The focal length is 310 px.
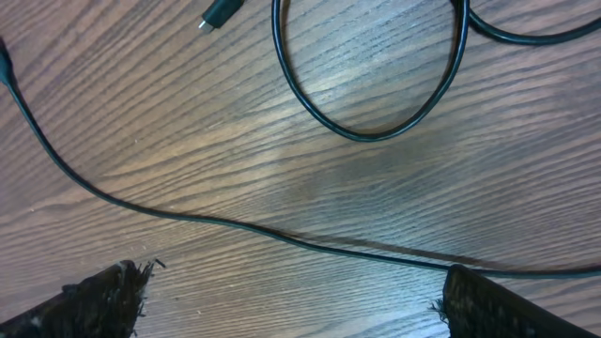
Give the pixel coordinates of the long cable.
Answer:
(235, 226)

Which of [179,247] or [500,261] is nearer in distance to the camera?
[500,261]

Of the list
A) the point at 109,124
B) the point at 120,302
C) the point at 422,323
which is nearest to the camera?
the point at 120,302

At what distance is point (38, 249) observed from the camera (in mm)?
279

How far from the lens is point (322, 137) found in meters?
0.195

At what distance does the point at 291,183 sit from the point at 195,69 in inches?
3.97

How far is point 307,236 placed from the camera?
0.212 metres

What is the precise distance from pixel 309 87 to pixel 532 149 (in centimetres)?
13.2

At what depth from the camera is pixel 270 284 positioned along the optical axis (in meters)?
0.228

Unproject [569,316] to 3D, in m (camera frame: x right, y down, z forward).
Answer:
(0.164, 0.090, 0.183)

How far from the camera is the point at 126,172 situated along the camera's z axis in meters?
0.237

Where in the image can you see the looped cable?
[376, 134]

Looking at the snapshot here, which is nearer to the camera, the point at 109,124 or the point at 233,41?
the point at 233,41

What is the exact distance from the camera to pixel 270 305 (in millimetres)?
232

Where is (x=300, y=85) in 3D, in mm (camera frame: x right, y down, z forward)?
(2, -51, 191)

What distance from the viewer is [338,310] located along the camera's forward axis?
22.0cm

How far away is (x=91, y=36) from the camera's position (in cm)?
21.9

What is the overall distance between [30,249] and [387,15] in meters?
0.359

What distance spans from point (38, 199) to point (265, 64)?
0.239 meters
